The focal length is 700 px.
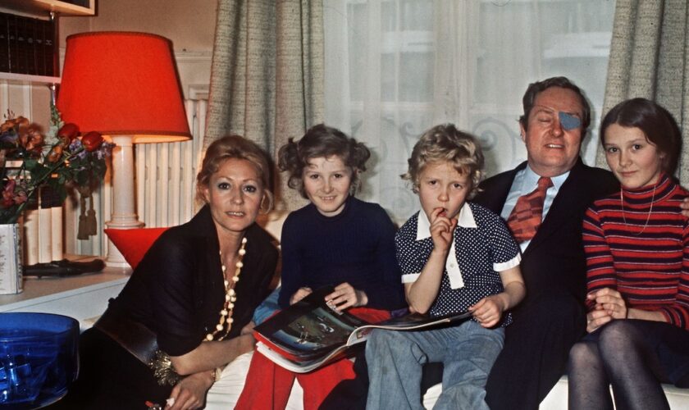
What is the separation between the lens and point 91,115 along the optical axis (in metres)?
2.51

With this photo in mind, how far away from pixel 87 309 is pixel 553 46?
1.89m

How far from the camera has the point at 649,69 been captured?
2.32 m

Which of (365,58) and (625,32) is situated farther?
(365,58)

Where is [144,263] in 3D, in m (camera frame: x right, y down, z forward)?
(-0.54, 0.16, 1.90)

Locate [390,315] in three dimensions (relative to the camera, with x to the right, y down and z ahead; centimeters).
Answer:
(13, 31, 201)

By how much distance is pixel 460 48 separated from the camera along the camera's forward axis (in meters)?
2.68

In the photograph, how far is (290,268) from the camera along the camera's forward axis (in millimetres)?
2113

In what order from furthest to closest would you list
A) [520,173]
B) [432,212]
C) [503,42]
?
[503,42] > [520,173] > [432,212]

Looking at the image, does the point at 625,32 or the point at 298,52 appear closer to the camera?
the point at 625,32

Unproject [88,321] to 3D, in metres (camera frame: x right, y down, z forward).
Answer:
(-0.85, 0.39, 2.33)

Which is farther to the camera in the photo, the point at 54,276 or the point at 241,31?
the point at 241,31

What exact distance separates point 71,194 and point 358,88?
1401 millimetres

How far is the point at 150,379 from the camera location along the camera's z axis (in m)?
1.86

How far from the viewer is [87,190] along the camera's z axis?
2.41 m

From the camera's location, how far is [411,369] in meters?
1.65

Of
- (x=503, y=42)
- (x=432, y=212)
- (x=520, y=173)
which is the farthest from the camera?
(x=503, y=42)

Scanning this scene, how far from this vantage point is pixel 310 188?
208 cm

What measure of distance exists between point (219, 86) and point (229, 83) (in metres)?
0.05

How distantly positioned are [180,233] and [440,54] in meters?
1.33

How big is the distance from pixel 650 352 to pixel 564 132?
2.22 ft

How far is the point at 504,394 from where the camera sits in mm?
1593

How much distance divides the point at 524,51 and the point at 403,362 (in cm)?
144
